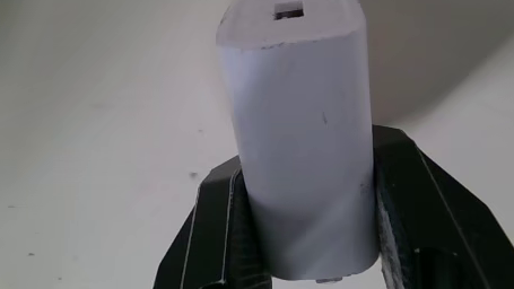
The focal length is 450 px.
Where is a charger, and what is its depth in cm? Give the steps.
Pixel: (303, 131)
Opposite edges: (235, 136), (372, 128)
Apparent span = sqrt((372 - 235)**2 + (136 - 128)**2) = 137 px
Real span ~ 2.2 cm
Distance = focal length * real span / apparent span = 450 * 2.2 / 137 = 7.2 cm
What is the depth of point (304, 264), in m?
0.08
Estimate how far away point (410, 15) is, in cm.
9.1
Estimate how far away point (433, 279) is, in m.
0.06
